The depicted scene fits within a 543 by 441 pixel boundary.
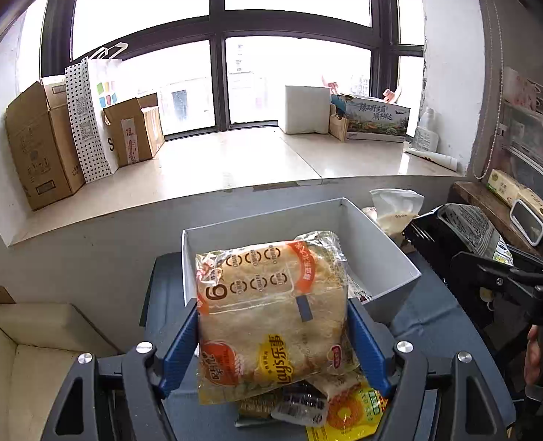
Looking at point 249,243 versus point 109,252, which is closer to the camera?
point 249,243

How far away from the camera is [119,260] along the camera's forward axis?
0.44 m

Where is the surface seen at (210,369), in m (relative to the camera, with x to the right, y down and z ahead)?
(-0.029, 0.068, 0.086)

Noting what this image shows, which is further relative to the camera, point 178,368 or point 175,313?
point 175,313

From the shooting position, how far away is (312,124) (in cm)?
74.3

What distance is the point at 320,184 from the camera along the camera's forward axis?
45.6cm

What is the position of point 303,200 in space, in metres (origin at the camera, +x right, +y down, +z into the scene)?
(0.066, -0.042, 0.466)

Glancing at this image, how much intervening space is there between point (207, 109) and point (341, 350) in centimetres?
94.4

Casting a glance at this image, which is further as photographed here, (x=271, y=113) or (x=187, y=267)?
(x=271, y=113)

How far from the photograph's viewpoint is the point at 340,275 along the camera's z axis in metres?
0.11

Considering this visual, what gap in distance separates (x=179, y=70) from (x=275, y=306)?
37.39 inches

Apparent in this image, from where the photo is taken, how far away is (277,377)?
0.08 metres

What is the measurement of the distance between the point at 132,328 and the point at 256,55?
43.17 inches

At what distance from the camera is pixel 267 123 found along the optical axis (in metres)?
0.89

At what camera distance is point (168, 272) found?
1.373ft

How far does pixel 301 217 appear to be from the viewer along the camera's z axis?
0.39 meters

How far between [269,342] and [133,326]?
2.353 feet
